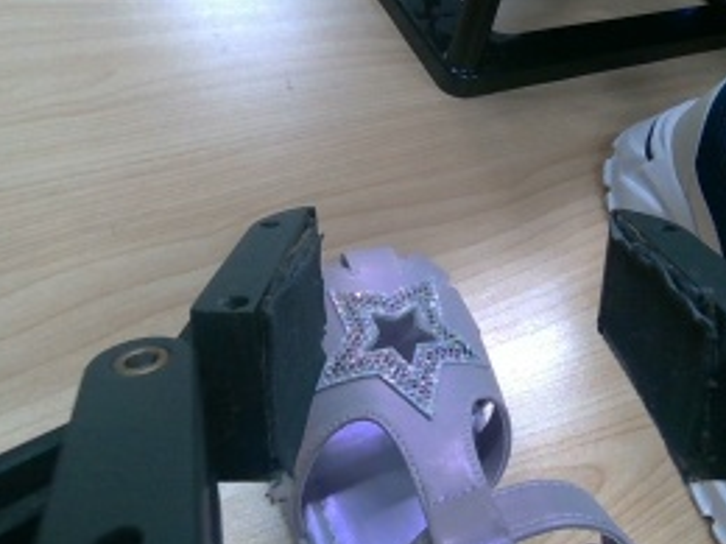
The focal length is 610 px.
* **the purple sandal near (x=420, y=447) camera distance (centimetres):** 14.3
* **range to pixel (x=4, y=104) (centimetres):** 25.9
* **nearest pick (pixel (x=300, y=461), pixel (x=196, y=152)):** pixel (x=300, y=461)
